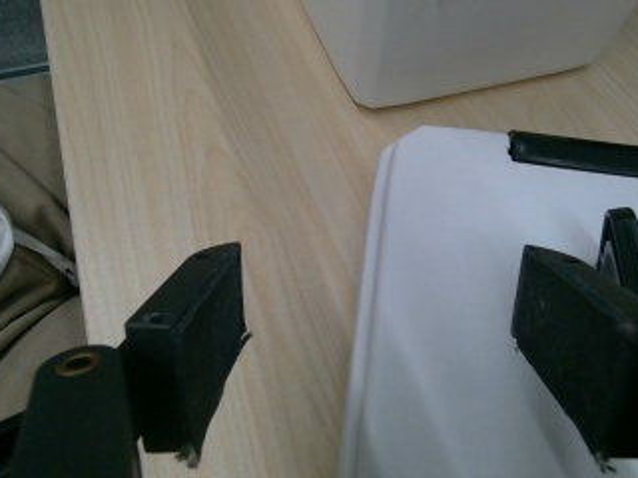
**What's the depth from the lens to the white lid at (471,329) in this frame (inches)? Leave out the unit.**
5.8

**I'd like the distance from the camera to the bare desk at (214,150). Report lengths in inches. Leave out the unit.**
8.7

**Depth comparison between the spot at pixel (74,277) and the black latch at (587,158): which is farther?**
spot at pixel (74,277)

